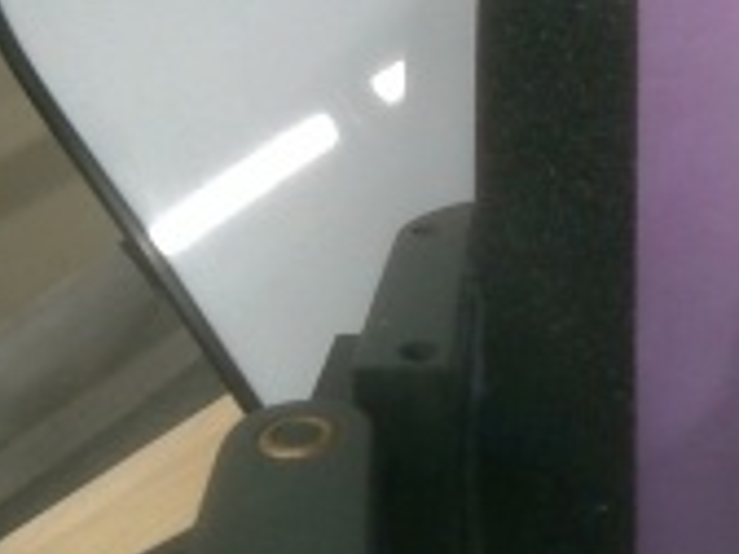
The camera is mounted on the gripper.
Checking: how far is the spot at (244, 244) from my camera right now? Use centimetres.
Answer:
16.7
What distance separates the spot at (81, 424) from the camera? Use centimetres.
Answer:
177.9
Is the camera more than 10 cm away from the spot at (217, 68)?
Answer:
yes
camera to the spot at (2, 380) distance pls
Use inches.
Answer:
76.4
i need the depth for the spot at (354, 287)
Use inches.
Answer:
6.6
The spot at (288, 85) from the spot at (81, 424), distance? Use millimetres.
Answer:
1704
